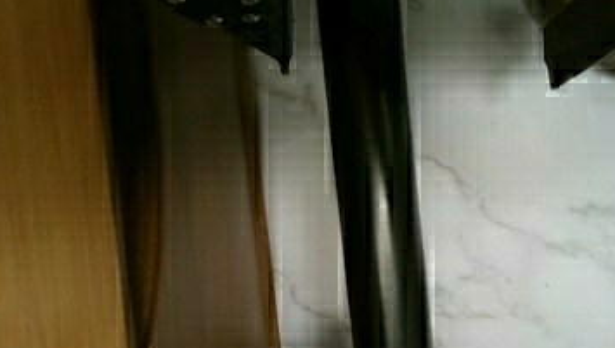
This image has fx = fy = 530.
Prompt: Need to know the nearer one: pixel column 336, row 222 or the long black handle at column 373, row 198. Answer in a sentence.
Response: Comparing pixel column 336, row 222 and the long black handle at column 373, row 198, the smaller distance from the camera belongs to the long black handle at column 373, row 198.

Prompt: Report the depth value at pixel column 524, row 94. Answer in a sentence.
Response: From the viewpoint of this photo, pixel column 524, row 94 is 0.208 metres away.

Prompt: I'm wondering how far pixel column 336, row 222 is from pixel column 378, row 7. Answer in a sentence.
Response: Measured point to point, pixel column 378, row 7 and pixel column 336, row 222 are 0.108 metres apart.

